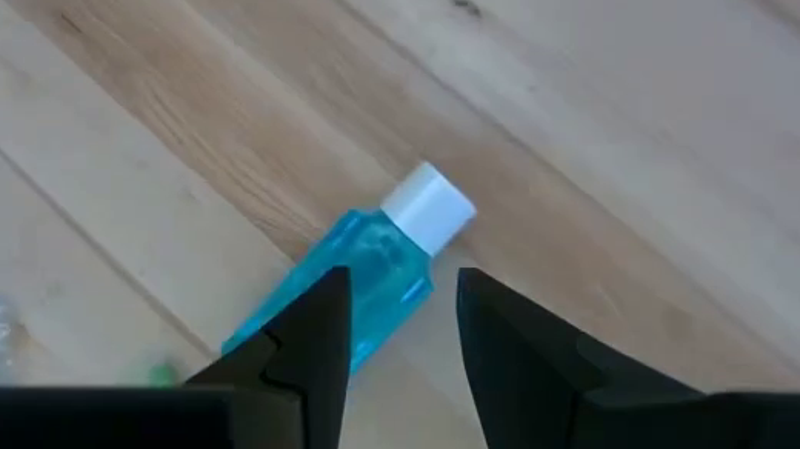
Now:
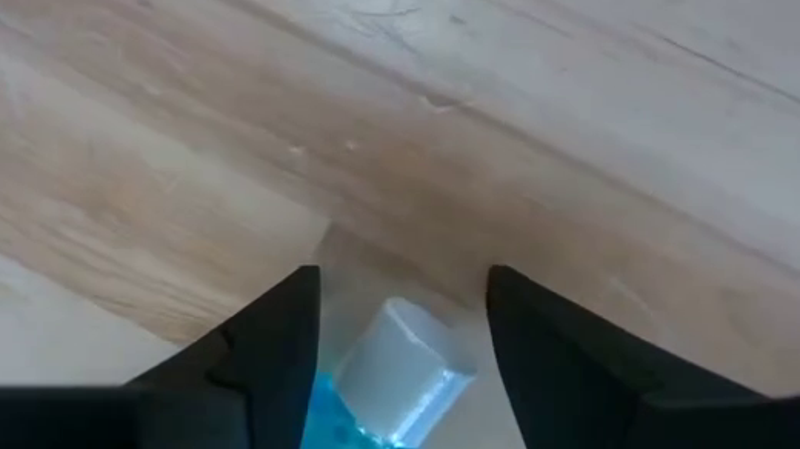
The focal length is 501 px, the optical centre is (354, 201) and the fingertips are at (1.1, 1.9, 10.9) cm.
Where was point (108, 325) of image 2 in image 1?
[248, 234]
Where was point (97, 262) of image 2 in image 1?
[253, 189]
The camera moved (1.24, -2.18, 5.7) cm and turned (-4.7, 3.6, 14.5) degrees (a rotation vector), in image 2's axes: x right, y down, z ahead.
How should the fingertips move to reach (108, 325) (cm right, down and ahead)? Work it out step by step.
In image 1: (248, 234)
Lens distortion: small
Without the rotation = (248, 234) rotated by (4.7, -3.6, -14.5) degrees = (222, 223)
Parallax in x = 222 − 108 = 114 px
Pixels from centre = 222 − 354 = -132 px
Depth = (focal length × move right − pixels from centre × move ahead) / parallax = (501 × 1.24 − (-132) × 5.7) / 114 = (621.24 − (-752.4)) / 114 = 1373.64 / 114 = 12.0 cm
Right of the camera = (x − centre x) × depth / focal length = (108 − 354) × 12.0 / 501 = -5.9 cm
Down from the camera = (y − centre y) × depth / focal length = (325 − 201) × 12.0 / 501 = 3.0 cm
Offset = (right, down, depth) − fingertips = (-5.9, 3.0, 12.0) − (1.1, 1.9, 10.9) = (-7.0, 1.1, 1.1) cm
If I closed now, would that point be between the fingertips? no
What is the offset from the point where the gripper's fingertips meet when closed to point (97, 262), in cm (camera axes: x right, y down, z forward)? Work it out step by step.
In image 1: (253, 189)
Lens distortion: small
Without the rotation = (253, 189) rotated by (4.7, -3.6, -14.5) degrees = (215, 178)
Parallax in x = 215 − 97 = 118 px
Pixels from centre = 215 − 354 = -139 px
Depth = (focal length × move right − pixels from centre × move ahead) / parallax = (501 × 1.24 − (-139) × 5.7) / 118 = (621.24 − (-792.3)) / 118 = 1413.54 / 118 = 12.0 cm
Right of the camera = (x − centre x) × depth / focal length = (97 − 354) × 12.0 / 501 = -6.2 cm
Down from the camera = (y − centre y) × depth / focal length = (262 − 201) × 12.0 / 501 = 1.5 cm
Offset = (right, down, depth) − fingertips = (-6.2, 1.5, 12.0) − (1.1, 1.9, 10.9) = (-7.3, -0.4, 1.1) cm
If I closed now, would that point be between the fingertips? no
